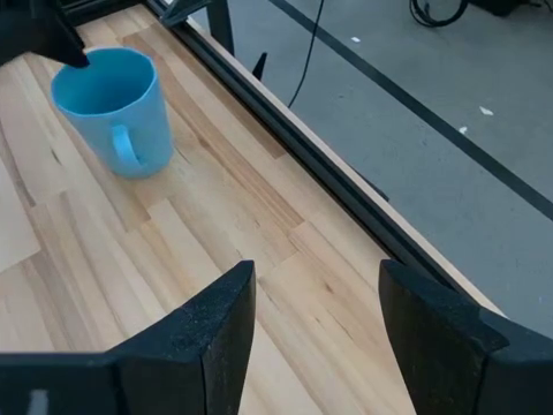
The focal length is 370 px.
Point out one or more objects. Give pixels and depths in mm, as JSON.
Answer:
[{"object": "table", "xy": [111, 254], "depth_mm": 348}]

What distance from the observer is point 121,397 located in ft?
0.12

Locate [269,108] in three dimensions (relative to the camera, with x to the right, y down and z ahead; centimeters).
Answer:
(-0.8, -11.1, 42.2)

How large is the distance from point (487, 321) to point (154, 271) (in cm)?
31.1

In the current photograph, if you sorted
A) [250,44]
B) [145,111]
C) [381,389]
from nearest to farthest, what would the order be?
[381,389] → [145,111] → [250,44]

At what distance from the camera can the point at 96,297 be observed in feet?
1.07

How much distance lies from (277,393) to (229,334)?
0.24m

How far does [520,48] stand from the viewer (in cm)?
189.5

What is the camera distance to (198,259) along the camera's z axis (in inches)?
13.56

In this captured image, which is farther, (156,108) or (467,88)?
(467,88)

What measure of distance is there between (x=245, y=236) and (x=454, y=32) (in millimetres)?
2120

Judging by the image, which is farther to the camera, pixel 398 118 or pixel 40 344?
pixel 398 118

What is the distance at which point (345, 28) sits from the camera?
2.00m

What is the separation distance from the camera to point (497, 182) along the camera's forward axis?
57.11 inches

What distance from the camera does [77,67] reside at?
1.096 ft

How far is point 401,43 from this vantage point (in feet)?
6.31

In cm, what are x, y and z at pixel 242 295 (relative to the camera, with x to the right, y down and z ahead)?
(-0.7, 2.0, 8.3)

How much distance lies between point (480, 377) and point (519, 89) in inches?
82.65
